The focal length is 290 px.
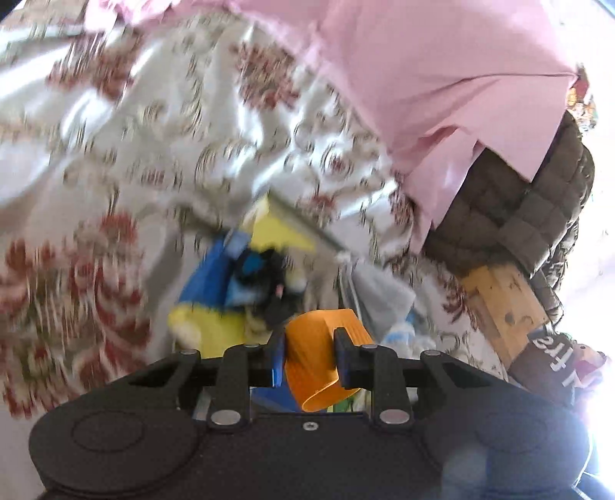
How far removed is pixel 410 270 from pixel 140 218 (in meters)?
0.536

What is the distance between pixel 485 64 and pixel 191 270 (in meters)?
1.035

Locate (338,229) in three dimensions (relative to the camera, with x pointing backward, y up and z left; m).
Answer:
(-0.433, 0.056, -0.041)

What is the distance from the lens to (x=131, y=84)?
0.774 feet

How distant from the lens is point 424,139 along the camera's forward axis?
2.222ft

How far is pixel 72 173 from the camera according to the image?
184 mm

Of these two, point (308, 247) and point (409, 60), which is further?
point (409, 60)

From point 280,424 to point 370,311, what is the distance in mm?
261

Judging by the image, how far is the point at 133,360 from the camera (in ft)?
0.545

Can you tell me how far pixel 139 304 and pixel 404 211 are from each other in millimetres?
527

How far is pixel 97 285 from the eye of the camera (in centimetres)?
16.5

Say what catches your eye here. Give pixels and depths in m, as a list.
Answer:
- orange cloth (323, 358): 0.131 m

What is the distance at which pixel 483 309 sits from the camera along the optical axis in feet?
1.968

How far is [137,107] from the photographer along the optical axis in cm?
24.5

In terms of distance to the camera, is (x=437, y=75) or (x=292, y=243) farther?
(x=437, y=75)

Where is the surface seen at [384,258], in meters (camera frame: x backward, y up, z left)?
(-0.515, 0.014, -0.135)

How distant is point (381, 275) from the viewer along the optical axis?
325 mm

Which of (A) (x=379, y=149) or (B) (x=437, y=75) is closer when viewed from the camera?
(A) (x=379, y=149)
